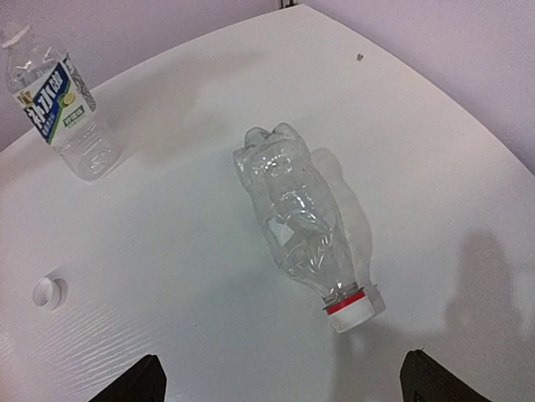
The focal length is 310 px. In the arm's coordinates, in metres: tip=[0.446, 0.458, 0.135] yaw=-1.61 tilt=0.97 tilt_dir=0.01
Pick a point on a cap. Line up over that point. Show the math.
Cap: pixel (353, 311)
Spot straight below the gripper: (296, 378)
Offset right in the image ≈ 0.039 m
Offset up in the image ≈ 0.041 m
Image right, in the arm's axes = (cos(yaw), sin(yaw)) = (cos(-1.61), sin(-1.61)) = (-0.039, -0.999)
Image up, in the arm's axes = (-sin(yaw), cos(yaw)) = (0.999, -0.039)
Move = offset right * image right + offset up * image up = 0.039 * (-0.039, -0.999) + 0.041 * (0.999, -0.039) = (0.039, -0.041) m
Target = tip + move = (0.446, 0.458) + (0.039, -0.041) = (0.485, 0.417) m
Distance to move = sqrt(0.039^2 + (-0.041)^2) = 0.057 m
Lined up before the move (within 0.02 m)? 0.057 >= 0.02, so no
